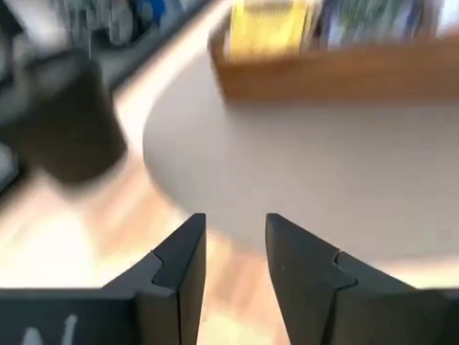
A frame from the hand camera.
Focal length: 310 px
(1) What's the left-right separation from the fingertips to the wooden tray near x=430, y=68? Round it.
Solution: right: 14 cm
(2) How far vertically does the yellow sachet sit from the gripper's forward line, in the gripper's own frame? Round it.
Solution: up: 9 cm
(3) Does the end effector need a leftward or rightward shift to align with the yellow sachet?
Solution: right
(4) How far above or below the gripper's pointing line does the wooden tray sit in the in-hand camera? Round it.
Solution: up: 5 cm
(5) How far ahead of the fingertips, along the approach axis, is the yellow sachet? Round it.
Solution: ~20 cm
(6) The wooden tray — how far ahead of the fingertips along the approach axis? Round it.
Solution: ~13 cm
